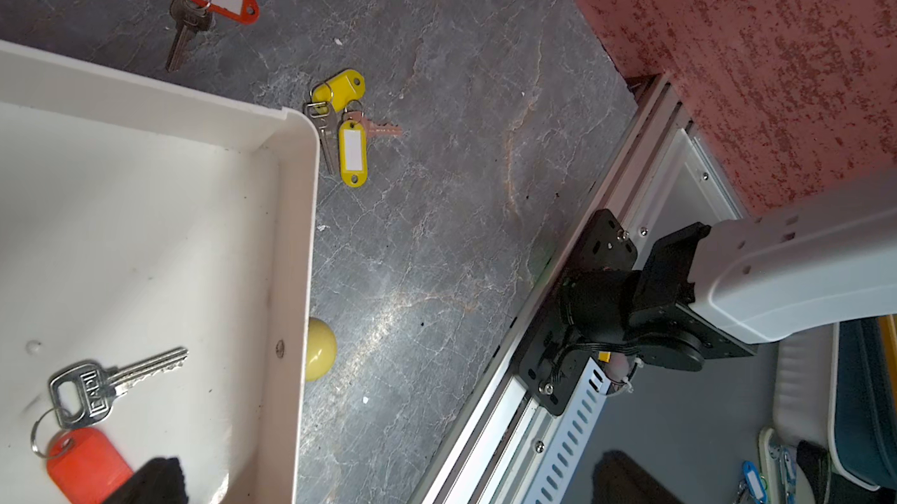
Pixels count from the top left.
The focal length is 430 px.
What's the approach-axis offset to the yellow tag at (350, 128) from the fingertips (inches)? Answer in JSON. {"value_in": 10.7}
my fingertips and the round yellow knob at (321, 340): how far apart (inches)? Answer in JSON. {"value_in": 4.5}
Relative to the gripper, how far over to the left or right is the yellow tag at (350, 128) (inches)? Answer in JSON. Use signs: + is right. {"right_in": -1.1}
